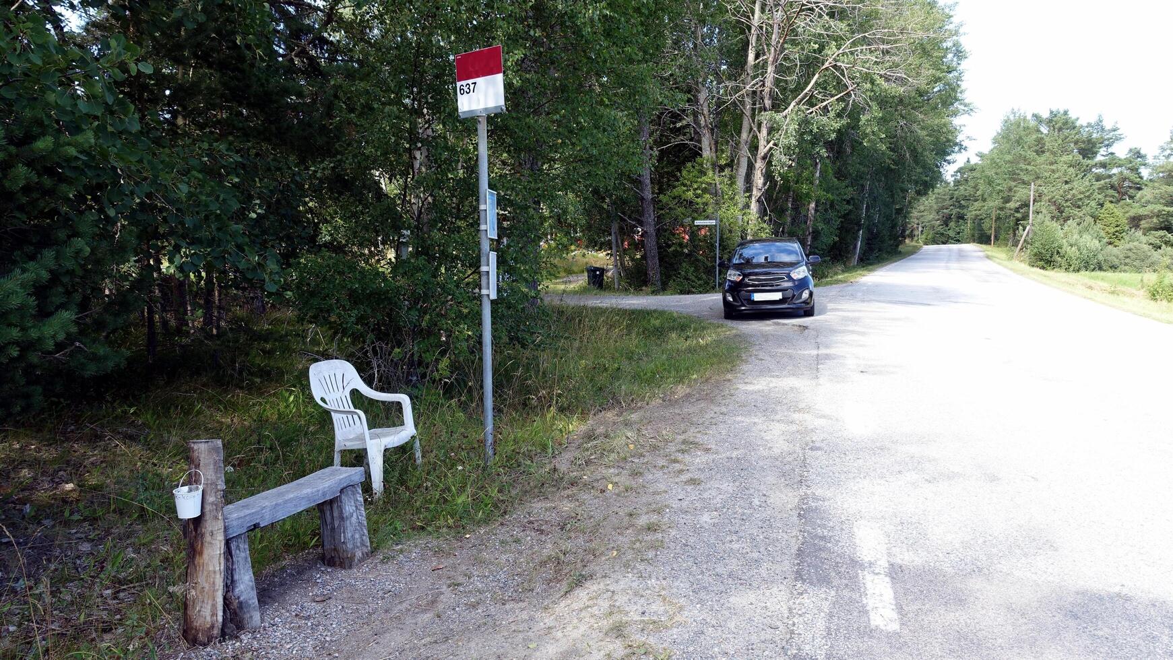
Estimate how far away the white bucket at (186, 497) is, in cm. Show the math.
Opposite edges: (185, 472), (194, 518)
Actual size ≈ 20.8 cm
Size in pixels = √((194 − 185)² + (518 − 472)²) = 47 px
Focal length ≈ 710 px
Depth = focal length × actual size / size in pixels = 710 × 20.8 / 47 = 314.2 cm
